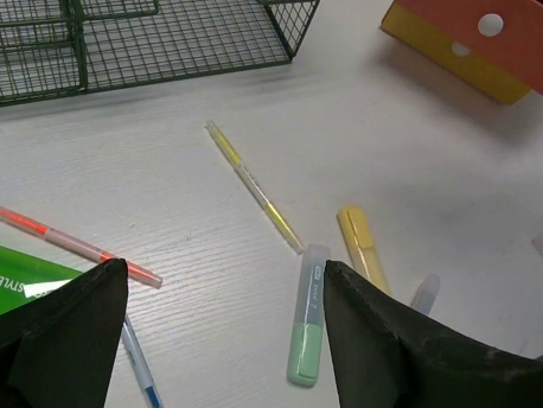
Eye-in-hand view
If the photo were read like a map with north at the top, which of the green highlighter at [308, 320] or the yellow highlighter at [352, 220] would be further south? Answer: The green highlighter
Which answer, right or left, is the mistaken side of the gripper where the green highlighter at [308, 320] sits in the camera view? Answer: Left
